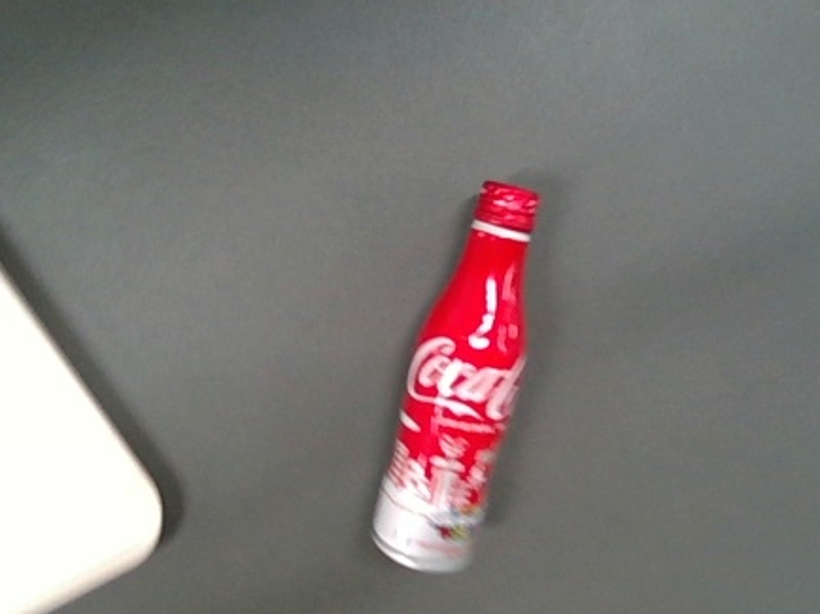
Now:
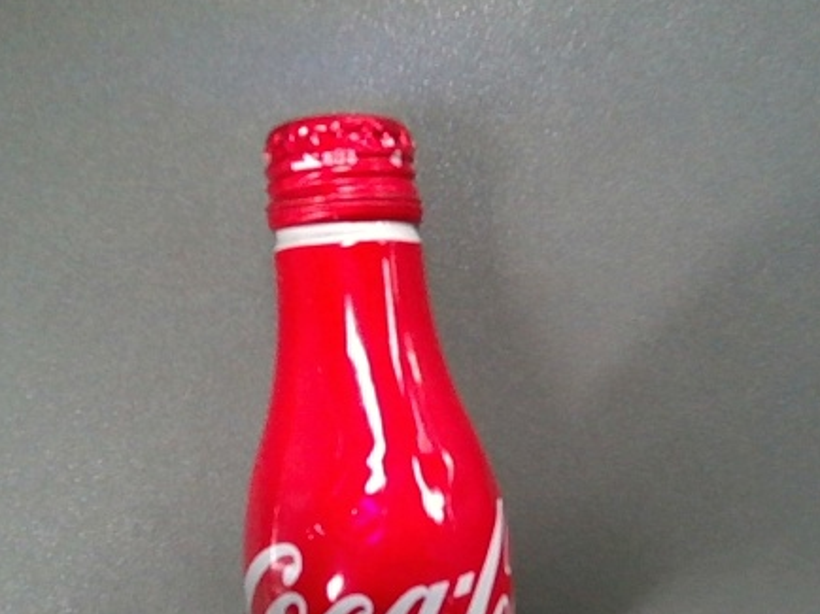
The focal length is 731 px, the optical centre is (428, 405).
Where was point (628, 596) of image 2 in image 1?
[549, 408]
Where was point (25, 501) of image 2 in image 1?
[314, 279]
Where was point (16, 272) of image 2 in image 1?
[349, 179]
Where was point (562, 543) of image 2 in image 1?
[531, 376]
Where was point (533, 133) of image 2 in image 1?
[587, 203]
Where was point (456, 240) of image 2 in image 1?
[538, 236]
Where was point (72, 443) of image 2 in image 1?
[345, 261]
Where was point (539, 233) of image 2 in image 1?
[573, 245]
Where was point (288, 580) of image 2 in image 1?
[444, 352]
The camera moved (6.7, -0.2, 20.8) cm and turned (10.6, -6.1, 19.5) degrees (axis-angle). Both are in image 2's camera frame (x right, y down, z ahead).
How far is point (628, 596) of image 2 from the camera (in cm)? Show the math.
Same point in image 1: (549, 408)
Lens distortion: small
Corrected for the turn = (549, 408) rotated by (-10.6, 6.1, -19.5) degrees = (649, 488)
Parallax in y = 488 − 596 = -108 px
Pixels from centre = 488 − 405 = 83 px
Depth = (focal length × move down − pixels from centre × move ahead) ÷ parallax = (731 × (-0.2) − 83 × 20.8) ÷ (-108) = (-146.2 − 1726.4) ÷ (-108) = -1872.6 ÷ (-108) = 17.3 cm
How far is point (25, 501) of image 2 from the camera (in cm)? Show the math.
Same point in image 1: (314, 279)
Lens distortion: small
Corrected for the turn = (314, 279) rotated by (-10.6, 6.1, -19.5) degrees = (380, 445)
Parallax in x = 380 − 25 = 355 px
Pixels from centre = 380 − 428 = -48 px
Depth = (focal length × move right − pixels from centre × move ahead) ÷ parallax = (731 × 6.7 − (-48) × 20.8) ÷ 355 = (4897.7 − (-998.4)) ÷ 355 = 5896.1 ÷ 355 = 16.6 cm
